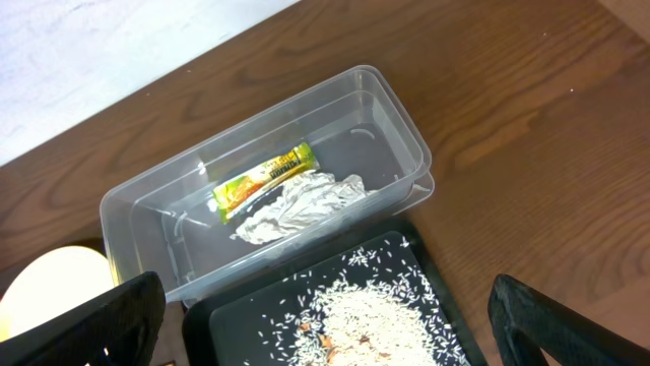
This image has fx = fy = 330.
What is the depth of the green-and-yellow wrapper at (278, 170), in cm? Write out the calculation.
True span ≈ 13.1 cm
Opposite edges: (218, 206), (311, 151)
Span in the image = √((311 - 218)² + (206 - 151)²) = 108 px
Depth = focal length × true span / span in the image = 330 × 13.1 / 108 = 40.0 cm
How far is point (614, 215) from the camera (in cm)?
34.0
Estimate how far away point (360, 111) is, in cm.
38.9
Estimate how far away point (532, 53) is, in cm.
41.3
